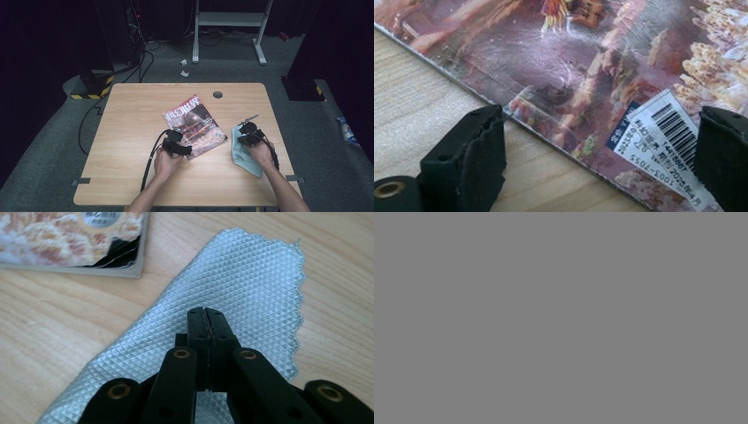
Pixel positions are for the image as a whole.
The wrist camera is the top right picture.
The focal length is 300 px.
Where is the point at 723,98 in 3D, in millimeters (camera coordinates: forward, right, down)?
(111, 61, -3)

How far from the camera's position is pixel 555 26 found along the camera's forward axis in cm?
11.9

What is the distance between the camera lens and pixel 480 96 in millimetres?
112

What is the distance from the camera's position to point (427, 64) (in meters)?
0.115

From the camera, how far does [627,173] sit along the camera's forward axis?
0.336ft

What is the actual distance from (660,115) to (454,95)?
0.248 ft

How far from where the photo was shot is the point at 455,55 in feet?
0.380

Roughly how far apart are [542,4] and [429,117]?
0.200ft

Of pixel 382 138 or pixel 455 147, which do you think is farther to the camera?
pixel 382 138

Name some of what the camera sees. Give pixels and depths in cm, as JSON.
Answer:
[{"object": "magazine", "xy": [610, 31], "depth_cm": 11.9}, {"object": "barcode sticker", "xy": [662, 141], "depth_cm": 10.6}]

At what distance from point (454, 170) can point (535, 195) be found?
0.147 ft

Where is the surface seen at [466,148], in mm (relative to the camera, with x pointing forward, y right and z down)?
(70, -21, 10)

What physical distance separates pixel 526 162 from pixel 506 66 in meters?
0.037

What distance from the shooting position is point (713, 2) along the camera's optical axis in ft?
0.403

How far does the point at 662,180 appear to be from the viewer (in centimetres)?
10.2

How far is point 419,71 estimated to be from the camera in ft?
0.375

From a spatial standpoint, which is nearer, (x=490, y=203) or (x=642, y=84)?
(x=490, y=203)
